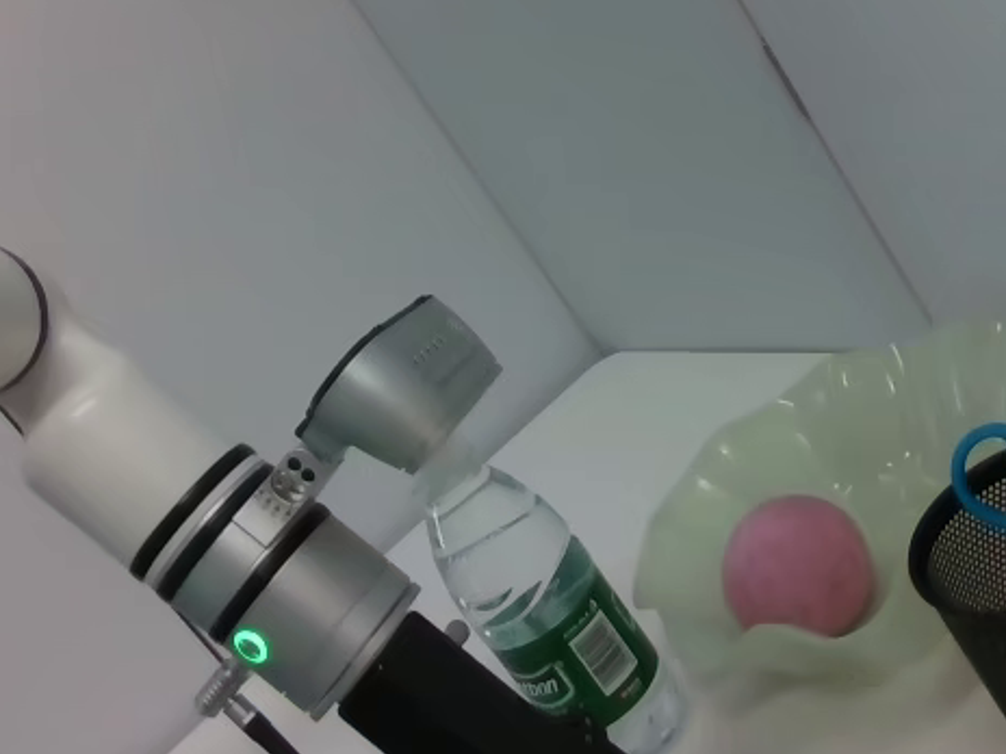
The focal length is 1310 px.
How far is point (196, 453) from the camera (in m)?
0.46
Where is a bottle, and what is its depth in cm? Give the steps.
Location: (523, 581)
Opposite edges: (498, 657), (606, 581)
Span in pixels = √((606 − 498)² + (657 − 581)²) = 132 px
Real span ≈ 5.7 cm
Depth = focal length × real span ÷ span in pixels = 1310 × 5.7 ÷ 132 = 56.6 cm
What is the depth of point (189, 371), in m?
0.94
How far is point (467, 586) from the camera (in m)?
0.56
